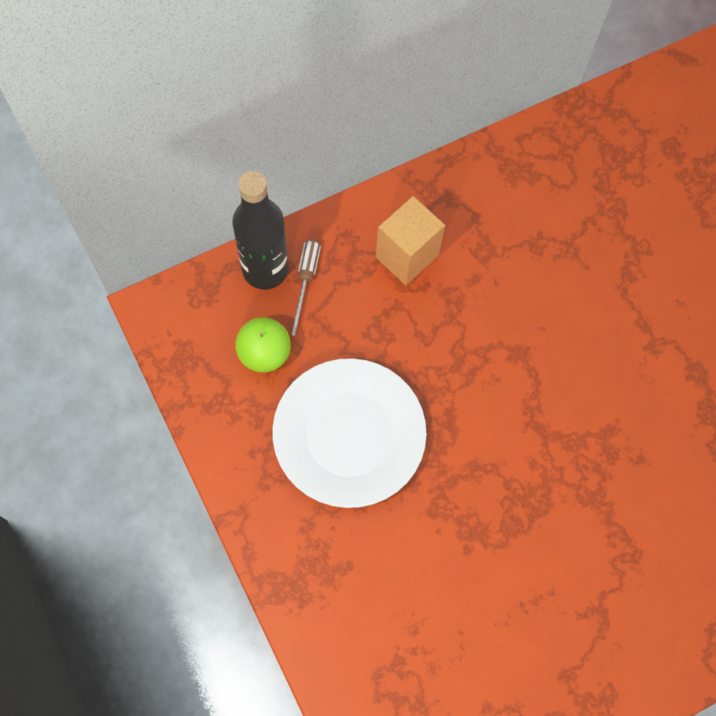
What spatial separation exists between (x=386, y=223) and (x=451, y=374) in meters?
0.204

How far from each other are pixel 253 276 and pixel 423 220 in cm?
22.3

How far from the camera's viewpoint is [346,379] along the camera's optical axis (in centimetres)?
134.1

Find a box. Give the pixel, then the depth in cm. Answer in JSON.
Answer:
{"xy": [409, 240], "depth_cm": 131.3}

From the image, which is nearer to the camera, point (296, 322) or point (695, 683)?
point (695, 683)

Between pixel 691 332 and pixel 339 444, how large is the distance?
0.471m

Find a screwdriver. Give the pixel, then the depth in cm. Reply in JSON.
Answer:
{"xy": [306, 273], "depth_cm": 137.5}

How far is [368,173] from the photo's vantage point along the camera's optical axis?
2262 millimetres

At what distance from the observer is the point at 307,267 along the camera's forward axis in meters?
1.377

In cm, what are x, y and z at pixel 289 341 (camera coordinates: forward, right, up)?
(132.6, -8.3, 2.0)

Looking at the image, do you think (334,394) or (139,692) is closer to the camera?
(334,394)

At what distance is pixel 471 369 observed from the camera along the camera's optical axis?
1360 millimetres

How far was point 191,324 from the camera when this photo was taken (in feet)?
4.498

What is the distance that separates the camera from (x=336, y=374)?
4.397 feet

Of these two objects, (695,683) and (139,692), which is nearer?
(695,683)

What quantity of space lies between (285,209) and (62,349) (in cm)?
52.7

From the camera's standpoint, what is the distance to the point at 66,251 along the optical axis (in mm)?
2222

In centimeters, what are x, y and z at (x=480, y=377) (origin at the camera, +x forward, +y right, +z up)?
(135.7, 15.3, -2.5)

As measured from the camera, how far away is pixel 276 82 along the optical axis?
70.48 inches
